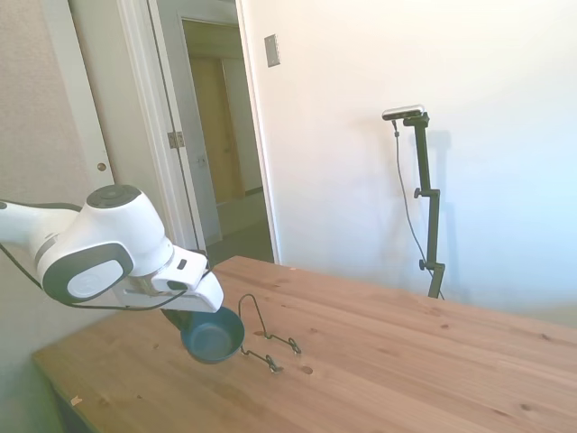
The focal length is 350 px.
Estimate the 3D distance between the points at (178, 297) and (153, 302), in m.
0.059
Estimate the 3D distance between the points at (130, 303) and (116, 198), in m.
0.259
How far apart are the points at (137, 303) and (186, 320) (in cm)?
9.6
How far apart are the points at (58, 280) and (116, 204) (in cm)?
11.9
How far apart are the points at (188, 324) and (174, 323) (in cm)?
2.8
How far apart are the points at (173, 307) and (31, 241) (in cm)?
24.5
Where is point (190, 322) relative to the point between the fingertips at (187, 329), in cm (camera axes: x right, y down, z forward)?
0.9, -1.7, -0.7
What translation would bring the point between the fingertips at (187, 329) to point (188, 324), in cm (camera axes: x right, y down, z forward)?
0.8, -1.6, -1.7
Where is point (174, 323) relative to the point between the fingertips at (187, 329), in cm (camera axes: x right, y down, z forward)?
-1.6, -2.1, -2.9
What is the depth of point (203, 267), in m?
0.593
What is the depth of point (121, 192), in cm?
50.1
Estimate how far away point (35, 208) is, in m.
0.532
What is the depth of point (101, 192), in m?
0.501
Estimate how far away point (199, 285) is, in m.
0.586
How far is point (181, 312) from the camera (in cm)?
66.1
